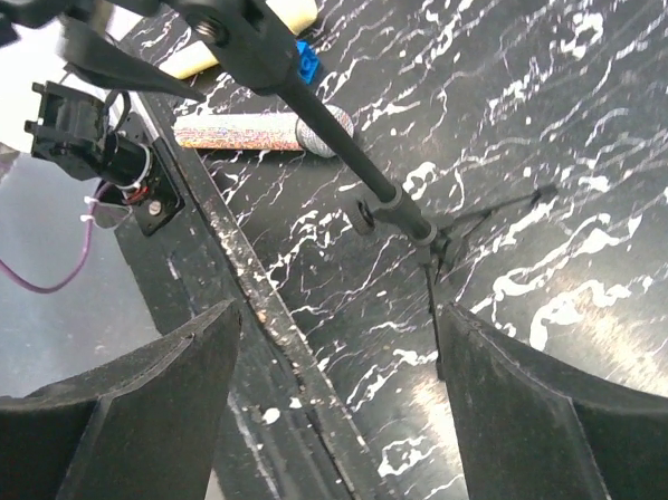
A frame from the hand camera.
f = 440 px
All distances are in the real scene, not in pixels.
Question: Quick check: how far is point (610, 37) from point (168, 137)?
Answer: About 516 millimetres, straight-line.

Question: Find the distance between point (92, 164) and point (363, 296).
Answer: I'd say 348 millimetres.

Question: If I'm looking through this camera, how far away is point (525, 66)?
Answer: It's about 398 millimetres away.

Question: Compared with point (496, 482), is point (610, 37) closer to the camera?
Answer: Nope.

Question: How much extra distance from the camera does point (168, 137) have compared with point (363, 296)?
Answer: I'd say 183 millimetres.

